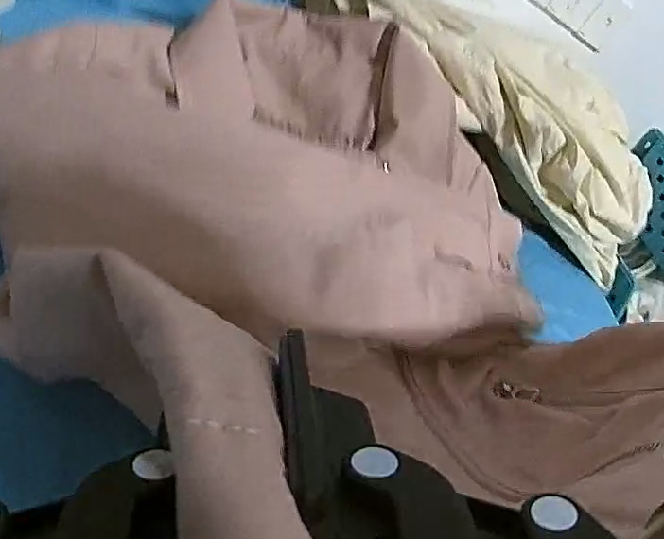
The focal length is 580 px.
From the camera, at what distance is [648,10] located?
2.353 feet

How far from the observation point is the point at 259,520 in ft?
0.26

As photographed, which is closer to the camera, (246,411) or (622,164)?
(246,411)

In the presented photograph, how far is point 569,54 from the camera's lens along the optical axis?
743mm

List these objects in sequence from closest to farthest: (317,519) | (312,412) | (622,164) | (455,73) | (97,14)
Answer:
(317,519) < (312,412) < (97,14) < (455,73) < (622,164)

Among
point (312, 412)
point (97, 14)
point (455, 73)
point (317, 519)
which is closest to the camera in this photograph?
point (317, 519)

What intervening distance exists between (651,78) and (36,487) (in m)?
1.02

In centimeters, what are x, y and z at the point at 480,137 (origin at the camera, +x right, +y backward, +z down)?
(15.2, -56.5, -13.0)

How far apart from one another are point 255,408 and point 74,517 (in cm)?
4.0

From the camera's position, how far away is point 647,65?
824mm

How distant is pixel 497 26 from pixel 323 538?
0.64 metres

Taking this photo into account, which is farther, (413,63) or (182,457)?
(413,63)

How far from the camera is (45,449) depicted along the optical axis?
8.34 inches

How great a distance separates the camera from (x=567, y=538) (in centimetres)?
7.3

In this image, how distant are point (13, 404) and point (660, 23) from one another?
0.95 metres

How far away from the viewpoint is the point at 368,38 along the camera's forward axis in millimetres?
448

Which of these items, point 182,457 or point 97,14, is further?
point 97,14

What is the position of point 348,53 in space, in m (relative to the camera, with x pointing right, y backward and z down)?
(0.016, -0.449, -0.175)

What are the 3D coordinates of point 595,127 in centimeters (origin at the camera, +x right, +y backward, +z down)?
(30.7, -60.5, -15.3)

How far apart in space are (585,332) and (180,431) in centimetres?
58.4

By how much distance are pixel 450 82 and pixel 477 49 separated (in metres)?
0.04

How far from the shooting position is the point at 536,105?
1.746 ft

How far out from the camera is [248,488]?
84 mm
